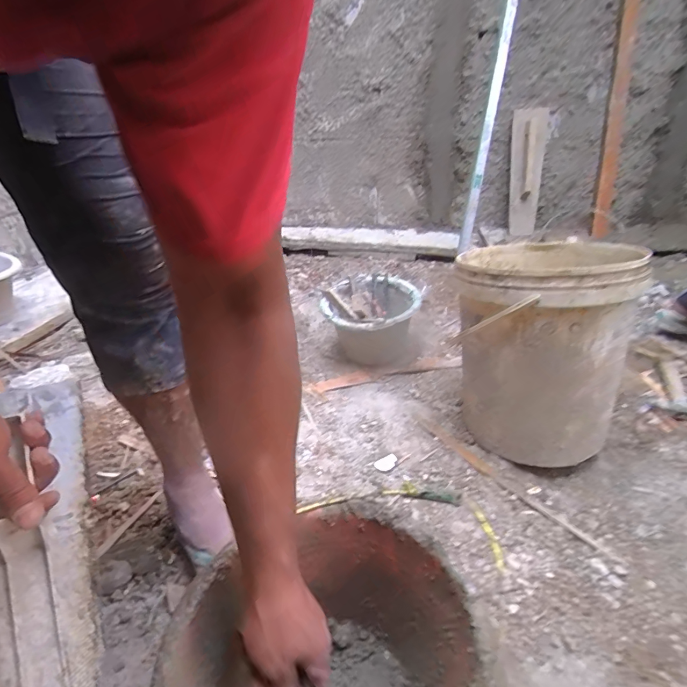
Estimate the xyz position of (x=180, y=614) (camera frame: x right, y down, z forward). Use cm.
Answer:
(-15.0, 24.8, 36.4)

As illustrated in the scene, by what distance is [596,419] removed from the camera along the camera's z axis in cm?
71.3

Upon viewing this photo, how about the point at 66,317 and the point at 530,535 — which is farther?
the point at 66,317

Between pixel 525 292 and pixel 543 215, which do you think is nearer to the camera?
pixel 525 292

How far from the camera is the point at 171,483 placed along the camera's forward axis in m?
0.587

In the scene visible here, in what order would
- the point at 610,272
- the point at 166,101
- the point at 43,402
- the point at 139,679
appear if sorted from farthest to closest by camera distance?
the point at 610,272
the point at 139,679
the point at 43,402
the point at 166,101

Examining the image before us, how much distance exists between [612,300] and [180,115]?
64.1cm

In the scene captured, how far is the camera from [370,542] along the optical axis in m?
0.470

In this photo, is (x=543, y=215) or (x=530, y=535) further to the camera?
(x=543, y=215)

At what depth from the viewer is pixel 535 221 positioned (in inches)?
73.50

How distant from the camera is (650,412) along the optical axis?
2.990ft

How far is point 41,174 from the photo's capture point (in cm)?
38.3

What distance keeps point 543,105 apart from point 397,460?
161.5 cm

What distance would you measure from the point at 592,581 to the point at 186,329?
0.681 m

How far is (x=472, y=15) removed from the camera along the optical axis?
5.197ft

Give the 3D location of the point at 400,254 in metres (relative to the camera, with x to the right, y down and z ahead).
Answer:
(0.248, -0.386, 1.719)

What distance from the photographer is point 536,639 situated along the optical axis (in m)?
0.533

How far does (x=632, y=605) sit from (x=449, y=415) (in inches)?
16.92

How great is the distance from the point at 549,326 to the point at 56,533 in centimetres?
67.6

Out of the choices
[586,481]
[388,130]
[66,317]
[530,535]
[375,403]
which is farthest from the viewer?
[388,130]

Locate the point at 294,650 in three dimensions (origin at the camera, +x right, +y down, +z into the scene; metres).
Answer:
(-0.041, 0.256, 0.331)

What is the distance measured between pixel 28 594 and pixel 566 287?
719 mm

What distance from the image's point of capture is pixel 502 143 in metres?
1.742
